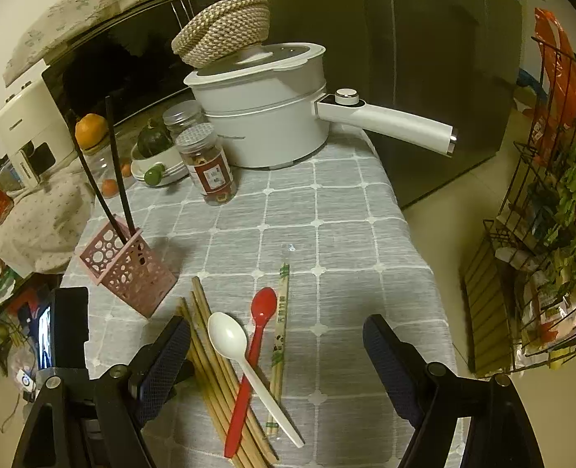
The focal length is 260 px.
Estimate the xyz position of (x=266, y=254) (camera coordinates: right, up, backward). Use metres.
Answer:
(-0.026, -0.024, -0.310)

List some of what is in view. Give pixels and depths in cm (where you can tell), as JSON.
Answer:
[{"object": "white spoon", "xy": [239, 356], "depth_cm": 22.4}, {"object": "pink perforated holder", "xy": [127, 267], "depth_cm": 23.1}, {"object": "spice jar", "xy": [208, 166], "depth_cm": 32.7}, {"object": "folded cloth", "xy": [40, 224]}, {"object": "long handle", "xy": [394, 122], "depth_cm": 29.1}]

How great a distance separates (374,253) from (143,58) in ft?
1.930

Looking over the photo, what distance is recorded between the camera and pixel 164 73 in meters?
0.441

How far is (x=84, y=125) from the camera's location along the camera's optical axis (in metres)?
0.345

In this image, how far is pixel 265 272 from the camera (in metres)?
0.294

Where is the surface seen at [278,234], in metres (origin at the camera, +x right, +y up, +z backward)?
(-0.013, 0.000, -0.327)

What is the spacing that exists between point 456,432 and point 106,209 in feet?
1.445

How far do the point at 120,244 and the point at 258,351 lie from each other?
21.5cm

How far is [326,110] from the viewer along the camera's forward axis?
0.337m

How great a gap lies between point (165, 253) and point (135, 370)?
0.297 metres

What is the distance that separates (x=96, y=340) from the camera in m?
0.257

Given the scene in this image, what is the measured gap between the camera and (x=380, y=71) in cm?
39.0

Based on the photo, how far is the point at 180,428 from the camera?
18.4 cm

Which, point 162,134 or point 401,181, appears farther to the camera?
point 401,181

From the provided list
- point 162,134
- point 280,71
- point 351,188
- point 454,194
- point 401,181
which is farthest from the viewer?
point 454,194

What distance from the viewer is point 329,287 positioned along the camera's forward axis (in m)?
0.268

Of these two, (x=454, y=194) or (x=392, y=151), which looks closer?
(x=392, y=151)
